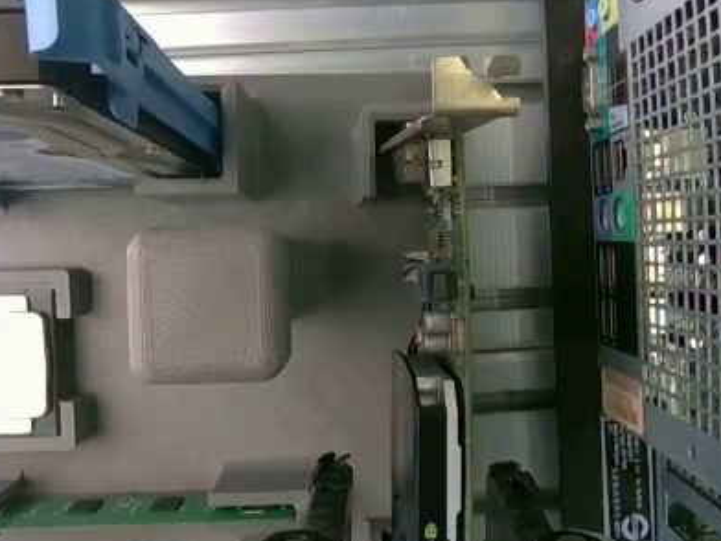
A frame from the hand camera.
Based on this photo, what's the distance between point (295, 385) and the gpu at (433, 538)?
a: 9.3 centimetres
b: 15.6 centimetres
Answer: a: 9.3 centimetres
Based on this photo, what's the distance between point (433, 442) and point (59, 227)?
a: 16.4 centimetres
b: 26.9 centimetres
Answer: a: 16.4 centimetres
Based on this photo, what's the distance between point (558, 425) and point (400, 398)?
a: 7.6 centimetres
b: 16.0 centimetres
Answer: a: 7.6 centimetres
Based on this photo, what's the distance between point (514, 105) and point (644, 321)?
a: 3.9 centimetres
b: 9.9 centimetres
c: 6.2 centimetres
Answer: b: 9.9 centimetres
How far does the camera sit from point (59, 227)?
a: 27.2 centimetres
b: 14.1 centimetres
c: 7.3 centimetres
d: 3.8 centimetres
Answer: a: 27.2 centimetres
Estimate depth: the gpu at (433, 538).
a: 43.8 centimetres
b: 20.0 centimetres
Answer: b: 20.0 centimetres
